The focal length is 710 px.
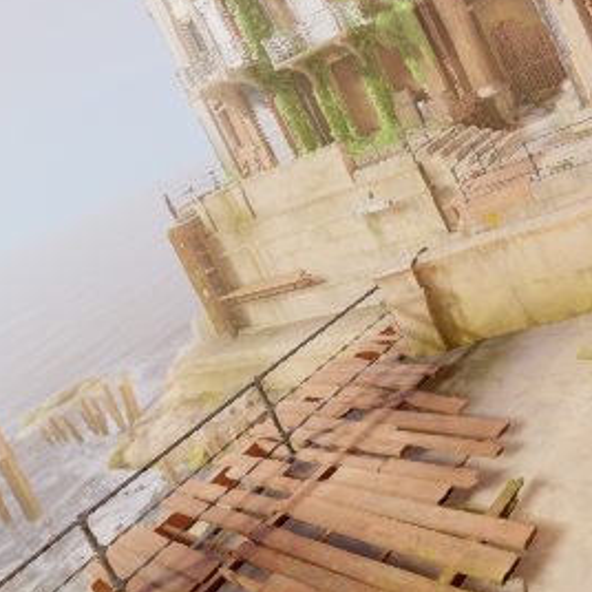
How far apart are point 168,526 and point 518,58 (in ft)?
73.6

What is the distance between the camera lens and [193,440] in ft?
94.6

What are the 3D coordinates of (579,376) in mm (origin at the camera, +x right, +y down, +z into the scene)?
(2715, 742, 6712)

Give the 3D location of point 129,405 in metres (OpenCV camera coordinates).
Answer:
(-7.63, 4.73, 37.24)

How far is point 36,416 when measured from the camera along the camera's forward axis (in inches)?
1864

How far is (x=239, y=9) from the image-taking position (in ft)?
92.1

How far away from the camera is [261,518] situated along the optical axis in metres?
7.60

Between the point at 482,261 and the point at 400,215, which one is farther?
the point at 400,215

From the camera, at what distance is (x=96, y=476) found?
3600cm

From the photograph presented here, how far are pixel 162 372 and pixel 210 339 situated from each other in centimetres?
1581

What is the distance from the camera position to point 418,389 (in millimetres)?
8244

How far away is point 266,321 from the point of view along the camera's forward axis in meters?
29.1

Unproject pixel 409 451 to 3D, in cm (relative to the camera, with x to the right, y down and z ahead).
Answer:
(114, 143, 719)

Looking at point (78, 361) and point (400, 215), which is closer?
point (400, 215)

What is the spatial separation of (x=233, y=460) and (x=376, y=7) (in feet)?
69.9

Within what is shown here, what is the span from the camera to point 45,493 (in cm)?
3735

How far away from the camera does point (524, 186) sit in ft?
52.6

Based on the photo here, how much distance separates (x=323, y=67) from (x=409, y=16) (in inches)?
175

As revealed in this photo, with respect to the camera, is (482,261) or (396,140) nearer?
(482,261)

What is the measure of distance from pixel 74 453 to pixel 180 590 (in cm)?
3552

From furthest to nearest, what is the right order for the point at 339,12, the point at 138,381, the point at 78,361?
1. the point at 78,361
2. the point at 138,381
3. the point at 339,12

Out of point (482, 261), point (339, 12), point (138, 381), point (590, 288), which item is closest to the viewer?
point (590, 288)

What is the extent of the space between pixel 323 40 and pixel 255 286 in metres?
10.1
